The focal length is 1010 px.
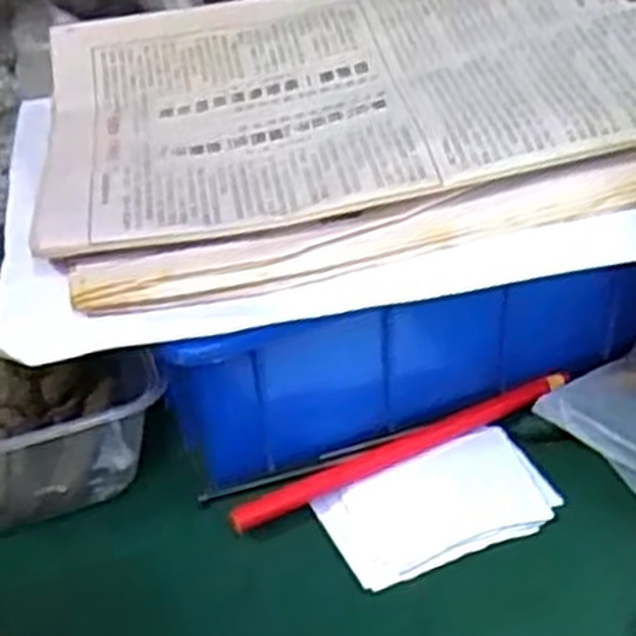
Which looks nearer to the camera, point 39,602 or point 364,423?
point 39,602

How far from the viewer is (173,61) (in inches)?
19.06

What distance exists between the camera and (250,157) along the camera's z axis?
16.35 inches

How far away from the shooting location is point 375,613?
36.7cm

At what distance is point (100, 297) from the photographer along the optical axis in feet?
1.18

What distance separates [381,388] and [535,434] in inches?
2.81

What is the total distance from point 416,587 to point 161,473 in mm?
118

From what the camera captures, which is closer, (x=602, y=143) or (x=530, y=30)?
(x=602, y=143)

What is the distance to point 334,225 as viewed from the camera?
1.238 feet

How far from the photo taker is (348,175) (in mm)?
389

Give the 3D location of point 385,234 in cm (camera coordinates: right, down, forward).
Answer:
(2.5, -3.1, 37.7)

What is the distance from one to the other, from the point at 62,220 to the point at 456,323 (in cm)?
15.5

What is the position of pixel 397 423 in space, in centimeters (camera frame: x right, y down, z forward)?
(3.4, 4.5, 42.4)

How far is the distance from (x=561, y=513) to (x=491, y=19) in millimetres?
222

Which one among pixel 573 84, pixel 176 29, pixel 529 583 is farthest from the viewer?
pixel 176 29

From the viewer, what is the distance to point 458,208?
38.3 cm

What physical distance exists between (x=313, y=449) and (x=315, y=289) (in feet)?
0.26

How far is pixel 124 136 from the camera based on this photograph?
437mm

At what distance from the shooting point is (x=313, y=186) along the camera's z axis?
1.269ft

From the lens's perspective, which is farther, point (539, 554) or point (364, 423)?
point (364, 423)

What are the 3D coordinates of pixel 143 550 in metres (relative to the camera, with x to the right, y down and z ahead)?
(-0.069, 0.091, 0.393)

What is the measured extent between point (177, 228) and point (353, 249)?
6.5 centimetres

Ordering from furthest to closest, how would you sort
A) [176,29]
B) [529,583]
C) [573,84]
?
[176,29], [573,84], [529,583]
